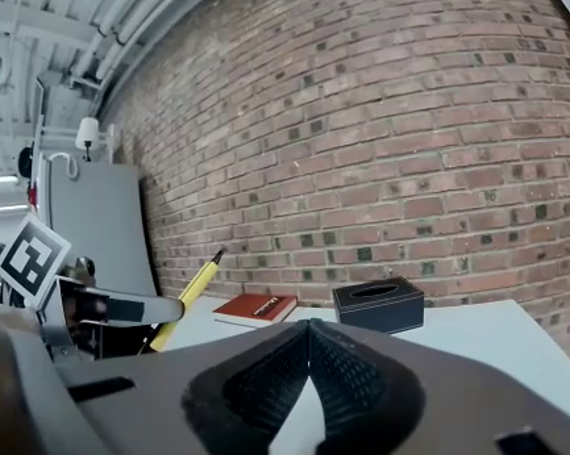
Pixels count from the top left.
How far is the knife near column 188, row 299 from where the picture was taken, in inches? 8 in
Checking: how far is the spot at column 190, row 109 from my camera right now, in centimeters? 84 cm
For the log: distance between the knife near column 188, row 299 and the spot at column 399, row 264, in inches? 20 in
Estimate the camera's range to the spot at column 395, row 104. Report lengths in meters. 0.44 m
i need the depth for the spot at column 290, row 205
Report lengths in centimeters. 64 cm
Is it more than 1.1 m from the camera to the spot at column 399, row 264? Nope
